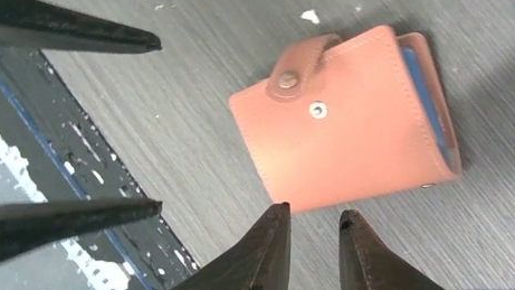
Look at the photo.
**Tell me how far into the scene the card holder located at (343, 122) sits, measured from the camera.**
23.7 centimetres

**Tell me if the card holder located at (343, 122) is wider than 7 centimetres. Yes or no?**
yes

